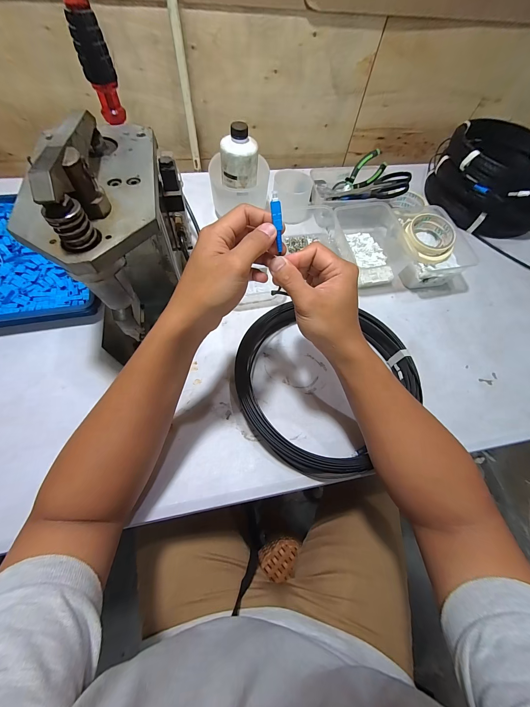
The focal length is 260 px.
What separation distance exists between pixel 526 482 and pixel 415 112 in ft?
4.555

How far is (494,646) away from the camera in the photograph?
198 millimetres

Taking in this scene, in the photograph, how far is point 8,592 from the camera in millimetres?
184

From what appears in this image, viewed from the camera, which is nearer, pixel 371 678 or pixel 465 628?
pixel 465 628

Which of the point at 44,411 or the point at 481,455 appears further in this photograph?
the point at 481,455

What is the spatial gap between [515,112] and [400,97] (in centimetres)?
38.0

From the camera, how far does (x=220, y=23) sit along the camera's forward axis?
0.537 m

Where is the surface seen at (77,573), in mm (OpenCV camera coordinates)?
(-150, 175, 209)

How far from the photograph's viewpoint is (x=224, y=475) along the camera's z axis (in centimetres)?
35.4

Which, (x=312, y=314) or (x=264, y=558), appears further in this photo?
(x=264, y=558)

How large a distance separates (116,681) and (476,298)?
0.731 metres

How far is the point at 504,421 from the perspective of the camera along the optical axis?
416 millimetres

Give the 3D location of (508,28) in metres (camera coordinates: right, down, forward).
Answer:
(0.579, -0.773, 0.625)

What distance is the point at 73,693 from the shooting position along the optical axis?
16.5 centimetres

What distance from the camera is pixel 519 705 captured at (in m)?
0.172

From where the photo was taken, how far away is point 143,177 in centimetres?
29.5

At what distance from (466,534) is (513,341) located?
40.0cm

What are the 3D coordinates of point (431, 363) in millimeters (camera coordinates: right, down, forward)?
(290, 17, 458)

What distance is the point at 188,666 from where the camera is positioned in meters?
0.232

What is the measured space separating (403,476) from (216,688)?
24.2 centimetres

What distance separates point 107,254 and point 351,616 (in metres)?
0.562

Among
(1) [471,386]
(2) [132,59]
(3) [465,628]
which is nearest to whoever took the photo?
(3) [465,628]

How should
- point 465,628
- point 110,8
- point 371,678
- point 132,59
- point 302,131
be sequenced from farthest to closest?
point 302,131 → point 132,59 → point 110,8 → point 371,678 → point 465,628
